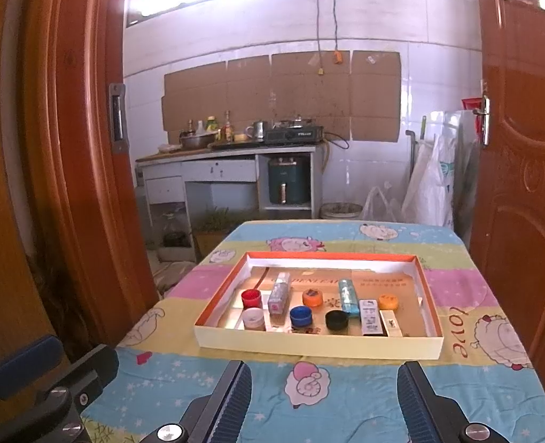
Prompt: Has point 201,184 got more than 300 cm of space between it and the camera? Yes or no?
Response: No

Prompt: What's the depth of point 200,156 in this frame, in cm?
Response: 196.3 cm

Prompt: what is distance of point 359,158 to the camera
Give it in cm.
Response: 221.8 cm

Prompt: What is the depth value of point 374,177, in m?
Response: 2.228 m

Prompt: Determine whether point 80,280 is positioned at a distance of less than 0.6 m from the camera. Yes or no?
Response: Yes

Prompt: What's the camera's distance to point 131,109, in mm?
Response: 2595 mm

